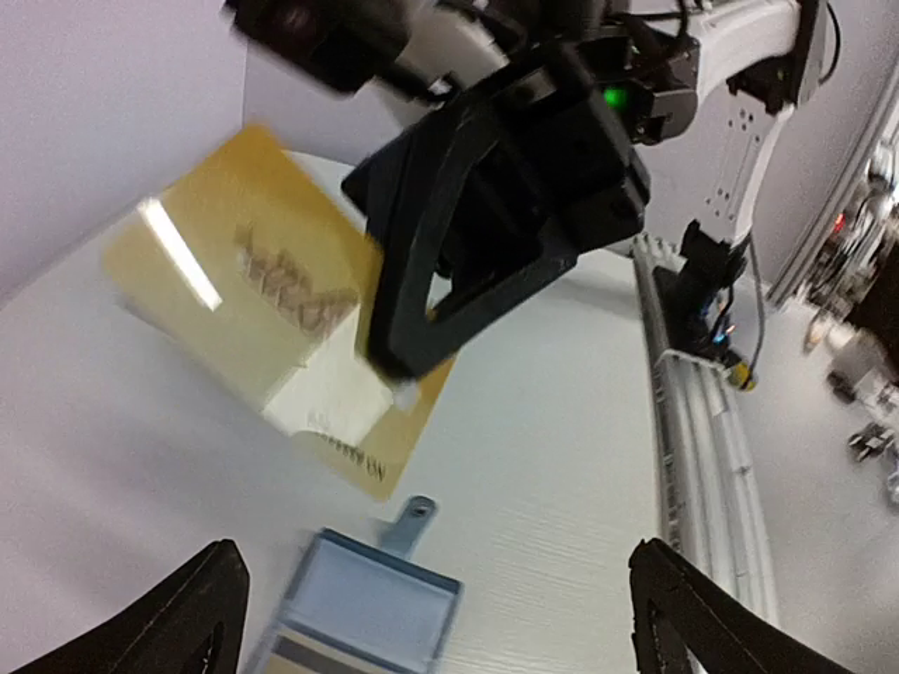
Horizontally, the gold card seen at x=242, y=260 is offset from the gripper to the left.
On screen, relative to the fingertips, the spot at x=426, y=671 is lower.
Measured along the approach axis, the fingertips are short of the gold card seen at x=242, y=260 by 1.0 inches.
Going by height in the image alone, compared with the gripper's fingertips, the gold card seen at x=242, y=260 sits higher.
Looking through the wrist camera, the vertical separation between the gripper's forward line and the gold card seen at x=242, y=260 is 2.4 inches up.
